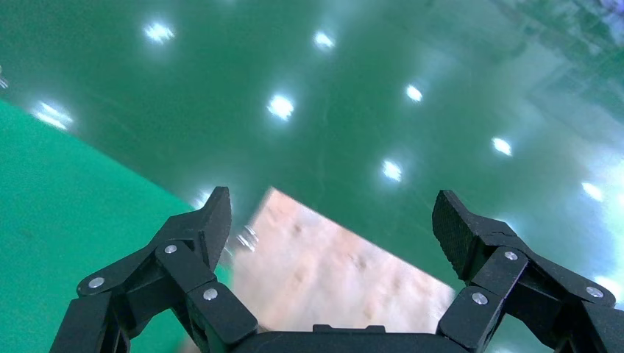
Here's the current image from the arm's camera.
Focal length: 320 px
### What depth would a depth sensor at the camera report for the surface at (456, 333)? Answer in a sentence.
Relative to the camera, the surface at (456, 333) sits at a depth of 2.8 inches.

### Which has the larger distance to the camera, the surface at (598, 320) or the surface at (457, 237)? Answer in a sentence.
Between the surface at (598, 320) and the surface at (457, 237), the object deeper in the scene is the surface at (457, 237).

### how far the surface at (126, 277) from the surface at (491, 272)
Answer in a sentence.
A string stretched from the surface at (126, 277) to the surface at (491, 272) would measure 4.1 inches.

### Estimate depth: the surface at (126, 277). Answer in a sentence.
As far as I can tell, the surface at (126, 277) is 3.5 inches from the camera.

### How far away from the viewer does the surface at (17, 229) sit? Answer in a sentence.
The camera sees the surface at (17, 229) at a depth of 16.3 inches.

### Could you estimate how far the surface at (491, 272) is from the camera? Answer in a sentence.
The range from the camera to the surface at (491, 272) is 3.6 inches.

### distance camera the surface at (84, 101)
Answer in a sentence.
The surface at (84, 101) has a depth from the camera of 20.6 inches.

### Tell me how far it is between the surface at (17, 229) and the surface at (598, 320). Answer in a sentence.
The actual distance between the surface at (17, 229) and the surface at (598, 320) is close to 22.3 inches.

